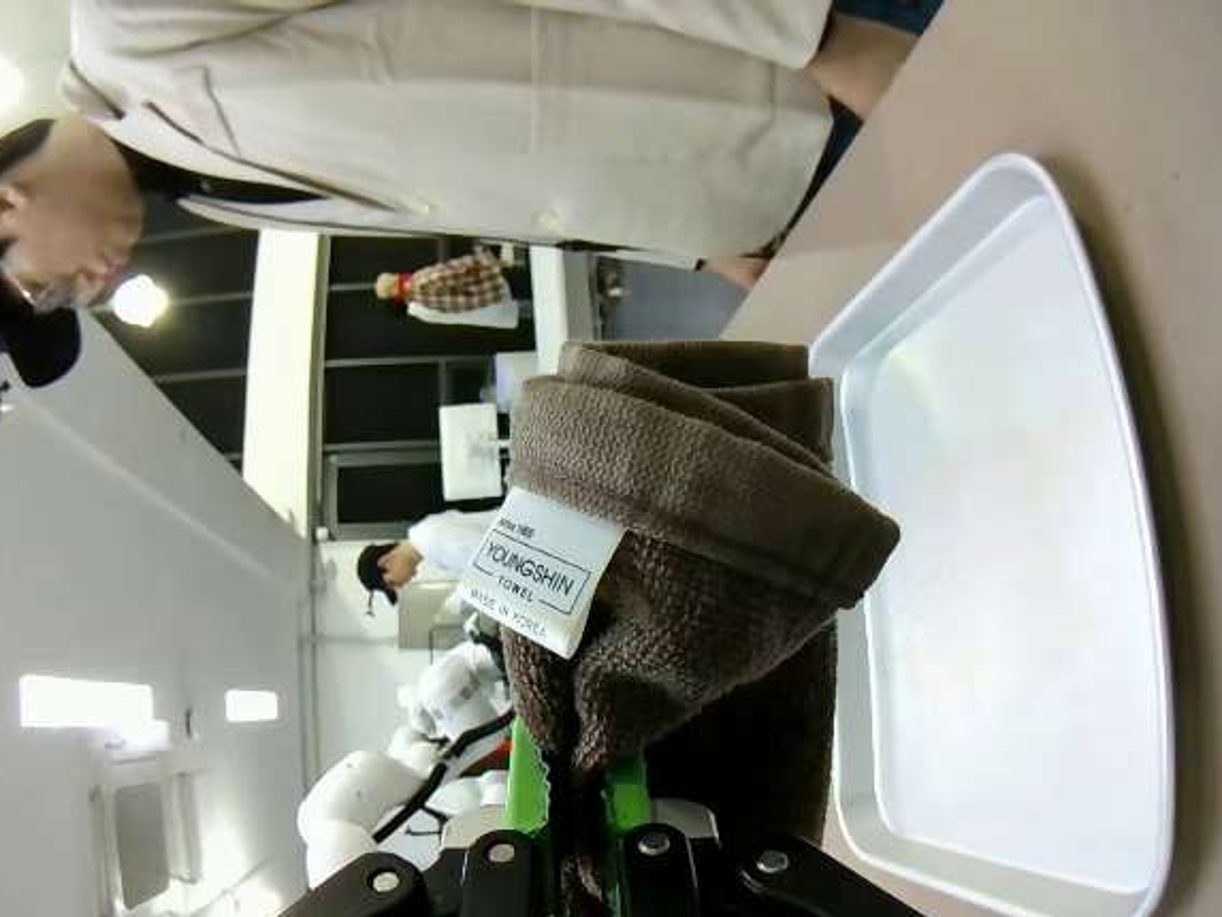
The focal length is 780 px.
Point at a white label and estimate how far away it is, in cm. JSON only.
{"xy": [540, 559], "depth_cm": 11.3}
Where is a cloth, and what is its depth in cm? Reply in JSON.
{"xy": [687, 442], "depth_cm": 10.2}
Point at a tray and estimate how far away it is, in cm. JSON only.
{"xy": [1005, 779], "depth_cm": 34.6}
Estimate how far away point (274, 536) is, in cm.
511.0
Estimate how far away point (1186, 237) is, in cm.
21.1
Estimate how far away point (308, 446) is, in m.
5.174
